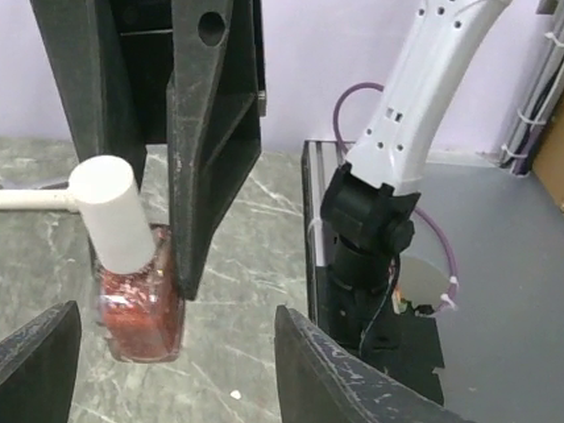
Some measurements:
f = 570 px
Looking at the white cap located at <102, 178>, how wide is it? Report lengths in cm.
Approximately 1.5 cm

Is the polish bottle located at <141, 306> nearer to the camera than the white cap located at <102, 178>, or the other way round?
The white cap

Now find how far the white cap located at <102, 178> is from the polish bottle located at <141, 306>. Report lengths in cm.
Approximately 4.1 cm

